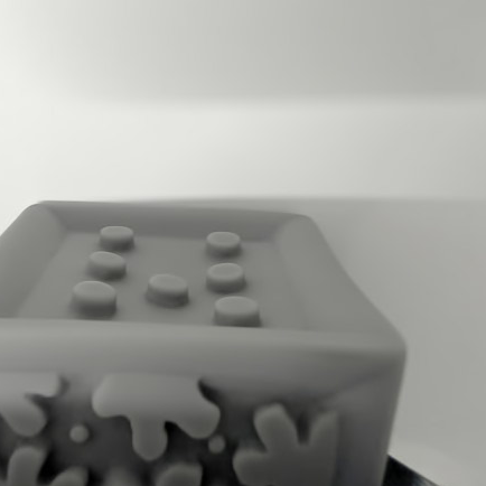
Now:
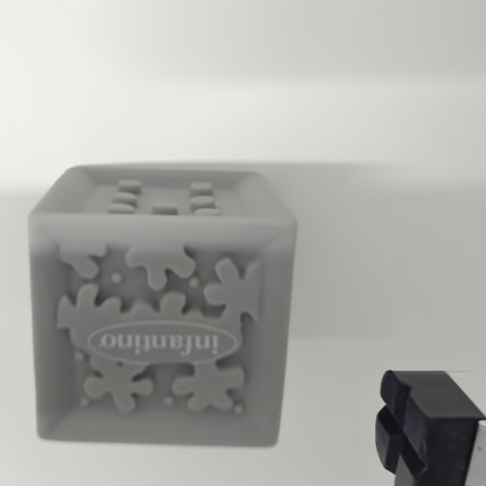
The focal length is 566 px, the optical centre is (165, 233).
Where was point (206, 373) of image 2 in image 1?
out of view
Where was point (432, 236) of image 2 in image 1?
out of view
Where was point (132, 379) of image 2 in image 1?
out of view
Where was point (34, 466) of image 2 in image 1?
out of view
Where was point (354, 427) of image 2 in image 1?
out of view
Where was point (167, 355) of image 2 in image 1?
out of view
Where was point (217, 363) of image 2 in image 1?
out of view
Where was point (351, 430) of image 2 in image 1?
out of view
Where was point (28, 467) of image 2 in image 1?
out of view
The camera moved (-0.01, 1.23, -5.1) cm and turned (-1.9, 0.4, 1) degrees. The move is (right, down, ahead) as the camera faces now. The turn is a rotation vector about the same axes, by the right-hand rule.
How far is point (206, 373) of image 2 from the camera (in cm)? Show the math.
Same point in image 1: out of view, so can't triangulate
Depth ≈ 12.4 cm
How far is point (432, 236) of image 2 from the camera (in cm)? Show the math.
Same point in image 1: out of view, so can't triangulate
Depth ≈ 16.9 cm
